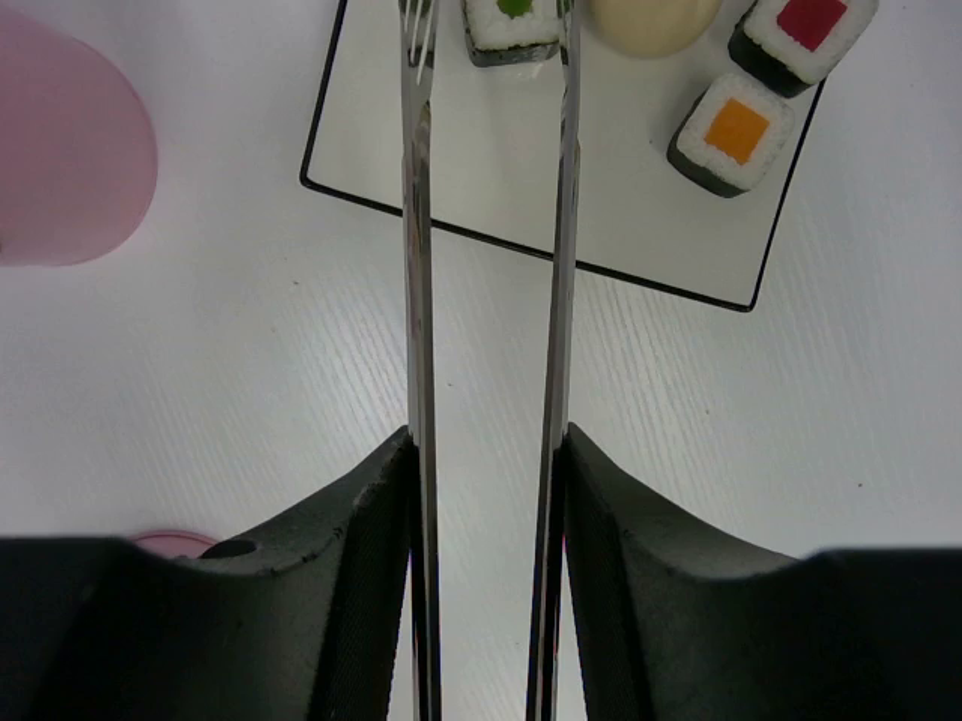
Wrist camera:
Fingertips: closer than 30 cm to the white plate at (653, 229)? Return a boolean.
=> True
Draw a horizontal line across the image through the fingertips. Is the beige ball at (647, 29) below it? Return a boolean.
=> False.
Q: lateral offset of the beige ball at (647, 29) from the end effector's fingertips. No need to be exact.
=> Right by 7 cm.
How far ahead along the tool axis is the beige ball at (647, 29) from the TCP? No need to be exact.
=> Around 18 cm.
